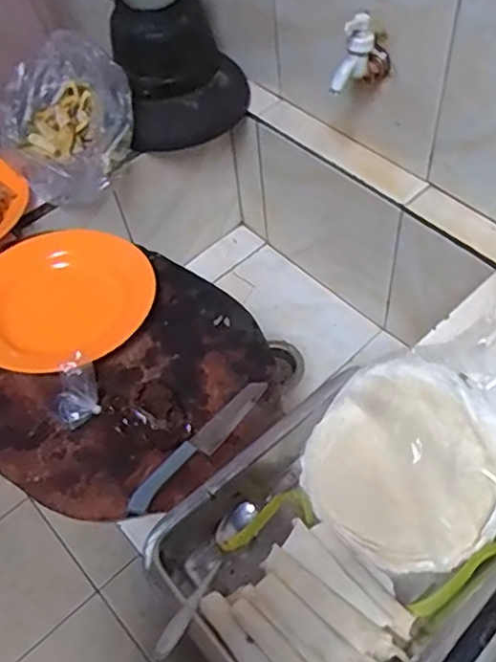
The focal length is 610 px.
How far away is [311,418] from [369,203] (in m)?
0.402

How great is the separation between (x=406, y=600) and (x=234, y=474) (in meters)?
0.192

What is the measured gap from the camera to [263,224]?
1170mm

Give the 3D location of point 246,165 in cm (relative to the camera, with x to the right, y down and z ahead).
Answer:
(-0.2, -28.9, 107.6)

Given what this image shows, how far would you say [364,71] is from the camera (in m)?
0.756

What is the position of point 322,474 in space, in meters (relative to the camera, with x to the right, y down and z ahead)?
(0.075, 0.144, 0.611)

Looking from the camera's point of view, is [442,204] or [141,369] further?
[442,204]

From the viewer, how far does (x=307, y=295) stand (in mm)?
1103

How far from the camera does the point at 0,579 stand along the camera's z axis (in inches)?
53.64

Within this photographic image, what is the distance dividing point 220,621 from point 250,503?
118mm

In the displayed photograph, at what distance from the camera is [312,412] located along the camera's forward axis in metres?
0.615

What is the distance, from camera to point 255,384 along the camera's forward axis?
0.652 meters

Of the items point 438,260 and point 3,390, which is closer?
point 3,390

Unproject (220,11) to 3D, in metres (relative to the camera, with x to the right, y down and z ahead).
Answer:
(-0.040, -0.471, 0.917)

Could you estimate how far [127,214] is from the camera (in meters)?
0.988

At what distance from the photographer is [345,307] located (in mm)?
1081

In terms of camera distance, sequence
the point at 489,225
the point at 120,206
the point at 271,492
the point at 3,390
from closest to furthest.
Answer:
the point at 271,492
the point at 3,390
the point at 489,225
the point at 120,206

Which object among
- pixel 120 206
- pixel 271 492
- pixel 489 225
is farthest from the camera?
pixel 120 206

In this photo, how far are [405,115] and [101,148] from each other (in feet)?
1.362

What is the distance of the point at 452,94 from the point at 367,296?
376 millimetres

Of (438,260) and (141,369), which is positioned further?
(438,260)

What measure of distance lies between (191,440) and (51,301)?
0.241m

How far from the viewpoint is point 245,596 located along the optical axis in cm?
51.1
